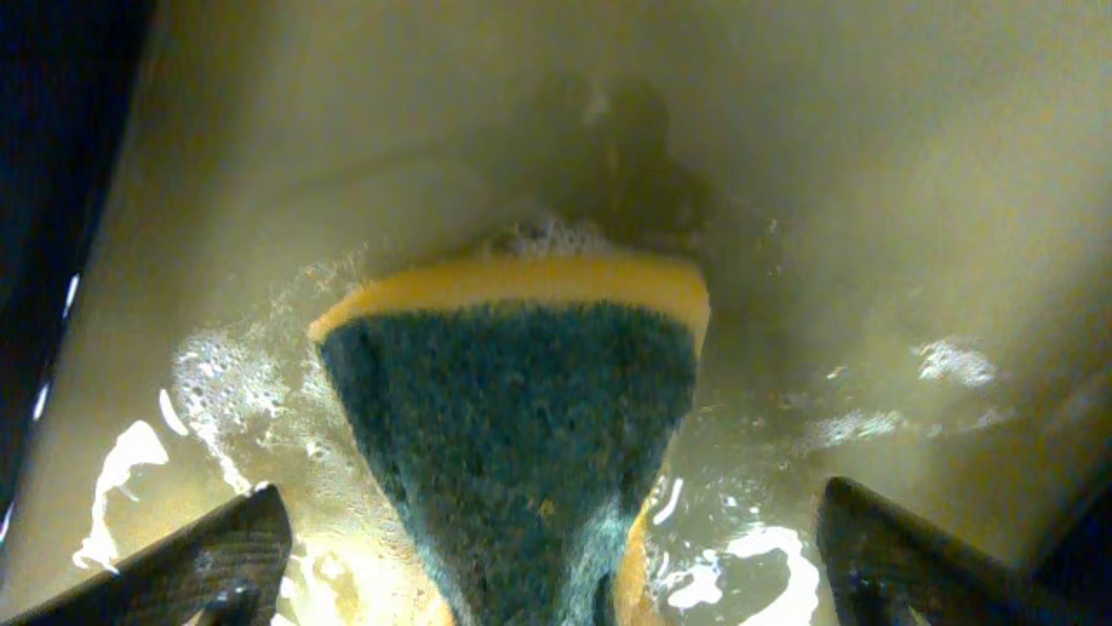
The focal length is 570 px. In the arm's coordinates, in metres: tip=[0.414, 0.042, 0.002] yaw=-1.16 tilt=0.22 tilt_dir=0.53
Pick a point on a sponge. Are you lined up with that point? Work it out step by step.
Sponge: at (511, 364)
Where the gripper would land: (552, 514)
Gap right in the picture: about -0.005 m
Gap up in the picture: about 0.033 m
Picture right, in the arm's axes = (cos(yaw), sin(yaw)) = (cos(-1.16), sin(-1.16)) = (0.399, -0.917)
Picture up, in the arm's axes = (-sin(yaw), cos(yaw)) = (0.917, 0.399)
Move = gap right * picture right + gap up * picture up = -0.005 * (0.399, -0.917) + 0.033 * (0.917, 0.399) = (0.028, 0.018) m
Target = tip + move = (0.414, 0.042) + (0.028, 0.018) = (0.442, 0.060) m
Distance to move = sqrt(0.028^2 + 0.018^2) = 0.033 m
Lined up (within 0.02 m)? 0.033 >= 0.02, so no
